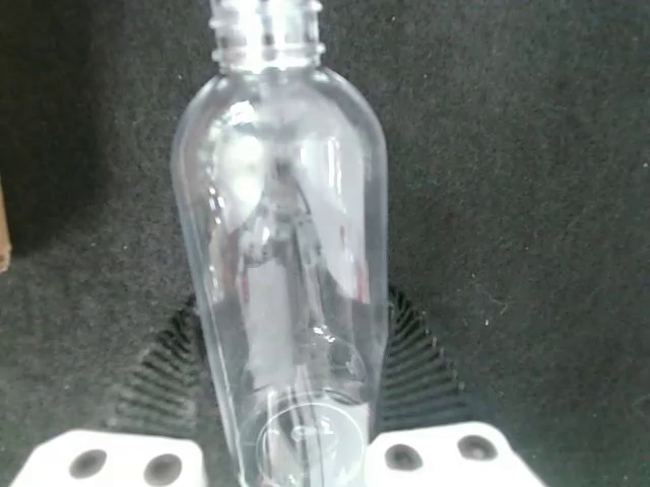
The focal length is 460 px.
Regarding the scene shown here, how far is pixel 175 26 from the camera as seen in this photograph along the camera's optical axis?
0.123 metres

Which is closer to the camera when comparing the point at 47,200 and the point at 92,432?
the point at 92,432

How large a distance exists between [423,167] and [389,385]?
0.061 m

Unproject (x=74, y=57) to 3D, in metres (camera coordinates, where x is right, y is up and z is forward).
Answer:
(-0.066, 0.049, 0.124)

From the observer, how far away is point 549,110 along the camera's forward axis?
129 mm

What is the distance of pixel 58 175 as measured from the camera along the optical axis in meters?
0.131

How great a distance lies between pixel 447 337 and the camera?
143 mm

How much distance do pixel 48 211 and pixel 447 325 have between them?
123 mm

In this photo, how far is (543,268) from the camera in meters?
0.139

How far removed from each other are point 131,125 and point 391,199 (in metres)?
0.076

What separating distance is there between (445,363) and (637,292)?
7.4cm

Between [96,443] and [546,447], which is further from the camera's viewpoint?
[546,447]

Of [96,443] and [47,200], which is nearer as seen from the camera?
[96,443]

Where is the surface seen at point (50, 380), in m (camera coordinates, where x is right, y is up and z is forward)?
(-0.083, -0.044, 0.144)

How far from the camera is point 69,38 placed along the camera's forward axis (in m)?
0.123

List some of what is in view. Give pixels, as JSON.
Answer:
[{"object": "clear round-shouldered bottle", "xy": [284, 254]}]

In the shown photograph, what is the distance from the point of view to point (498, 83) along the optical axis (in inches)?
5.02

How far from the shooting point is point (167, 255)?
136mm
